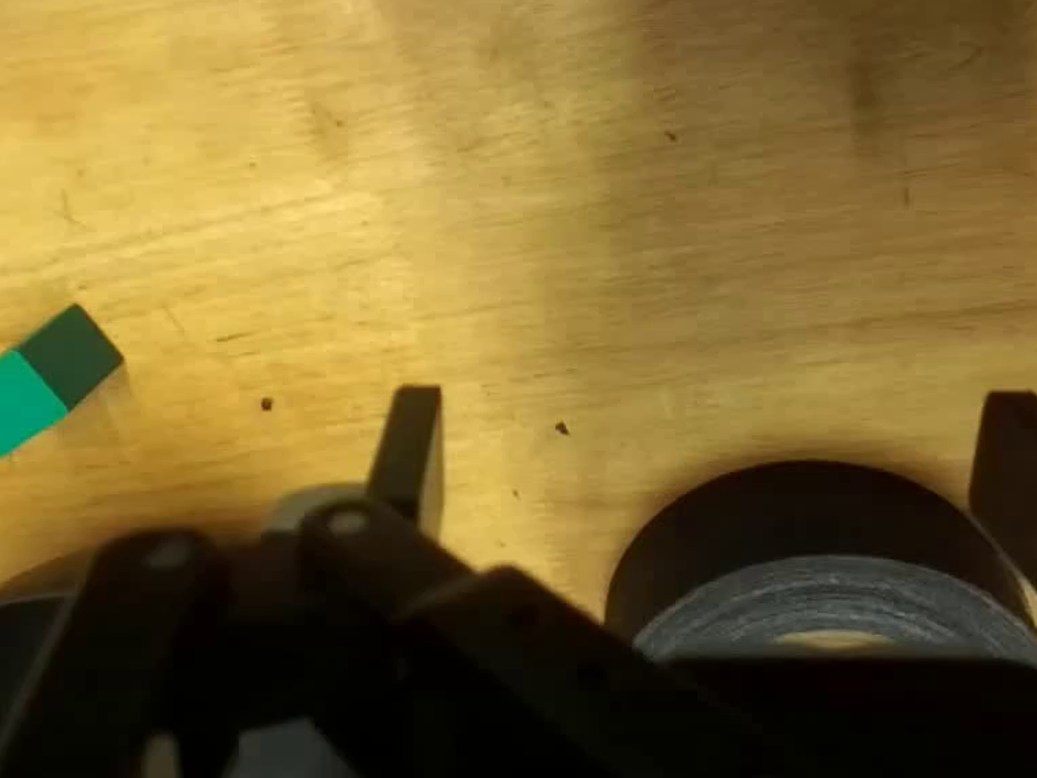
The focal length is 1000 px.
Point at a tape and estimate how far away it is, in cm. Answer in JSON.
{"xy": [811, 548], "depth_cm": 26.1}
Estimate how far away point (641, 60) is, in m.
0.262
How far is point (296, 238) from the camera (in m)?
0.291
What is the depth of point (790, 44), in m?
0.256
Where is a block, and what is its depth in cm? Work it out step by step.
Position in the image: (34, 384)
Edge pixels: (10, 351), (59, 418)
Apparent size = √((59 − 10)² + (418 − 351)²) = 83 px
Real size ≈ 2.3 cm
Depth = focal length × real size / apparent size = 1000 × 2.3 / 83 = 27.7 cm
